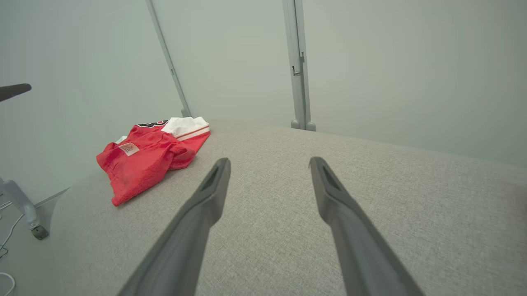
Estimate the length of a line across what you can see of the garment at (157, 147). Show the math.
True size ≈ 23.9 cm
Edges: (108, 175), (204, 121)
Size in pixels = sqrt((204 - 108)^2 + (175 - 121)^2) = 110 px
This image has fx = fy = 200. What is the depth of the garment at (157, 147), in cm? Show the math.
Distance from the camera = focal length * true size / size in pixels = 200 * 23.9 / 110 = 43.5 cm
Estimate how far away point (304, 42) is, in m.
0.66
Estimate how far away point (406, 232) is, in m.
0.19
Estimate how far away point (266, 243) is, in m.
0.20
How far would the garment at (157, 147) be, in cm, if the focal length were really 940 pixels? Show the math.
Distance from the camera = focal length * true size / size in pixels = 940 * 23.9 / 110 = 204.2 cm
